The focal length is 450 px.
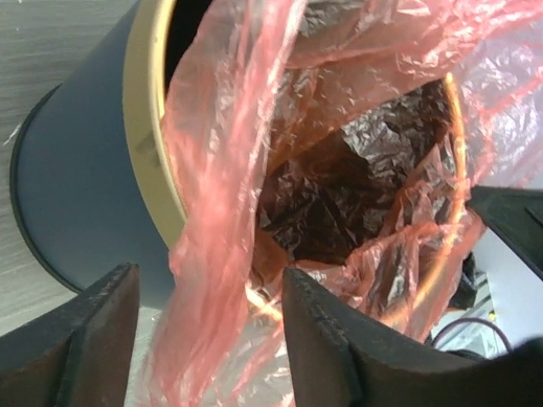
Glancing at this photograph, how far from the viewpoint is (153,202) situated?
183 mm

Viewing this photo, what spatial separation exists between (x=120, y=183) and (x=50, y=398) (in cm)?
17.5

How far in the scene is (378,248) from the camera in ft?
0.87

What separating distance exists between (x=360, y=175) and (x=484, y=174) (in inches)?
3.11

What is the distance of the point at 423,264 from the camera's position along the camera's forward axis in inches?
10.84

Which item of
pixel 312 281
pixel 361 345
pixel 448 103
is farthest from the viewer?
pixel 448 103

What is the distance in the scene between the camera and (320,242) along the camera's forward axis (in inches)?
12.25

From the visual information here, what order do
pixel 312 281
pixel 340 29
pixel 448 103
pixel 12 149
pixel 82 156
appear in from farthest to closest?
1. pixel 12 149
2. pixel 448 103
3. pixel 82 156
4. pixel 340 29
5. pixel 312 281

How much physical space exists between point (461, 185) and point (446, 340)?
21.06 inches

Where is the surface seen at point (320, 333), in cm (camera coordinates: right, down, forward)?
(0.9, 2.5, 8.9)

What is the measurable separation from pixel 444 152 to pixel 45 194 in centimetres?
28.1

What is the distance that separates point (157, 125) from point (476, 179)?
0.23m

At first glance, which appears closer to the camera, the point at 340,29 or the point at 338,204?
the point at 340,29

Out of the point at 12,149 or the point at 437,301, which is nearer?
the point at 437,301

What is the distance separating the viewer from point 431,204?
297mm

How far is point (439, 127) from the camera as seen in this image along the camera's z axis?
1.028ft

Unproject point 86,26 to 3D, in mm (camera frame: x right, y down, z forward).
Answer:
(-179, -171, 422)

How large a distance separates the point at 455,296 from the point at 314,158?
0.42 m

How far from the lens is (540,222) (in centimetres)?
29.9

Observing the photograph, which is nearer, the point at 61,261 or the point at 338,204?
the point at 338,204

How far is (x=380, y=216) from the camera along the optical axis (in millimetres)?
308

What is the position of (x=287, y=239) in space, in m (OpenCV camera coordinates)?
(0.010, 0.025, 0.314)

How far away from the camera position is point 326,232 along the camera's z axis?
314 mm
